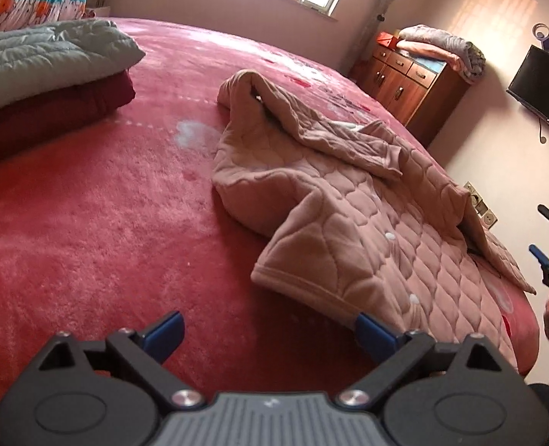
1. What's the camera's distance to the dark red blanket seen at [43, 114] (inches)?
about 9.2 inches
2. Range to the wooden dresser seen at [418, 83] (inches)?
about 57.7 inches
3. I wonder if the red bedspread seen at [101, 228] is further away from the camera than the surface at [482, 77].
no
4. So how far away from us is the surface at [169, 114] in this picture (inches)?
about 15.1 inches
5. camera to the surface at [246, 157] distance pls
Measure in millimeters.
about 334 millimeters
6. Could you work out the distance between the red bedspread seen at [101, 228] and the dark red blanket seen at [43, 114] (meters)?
about 0.187 meters
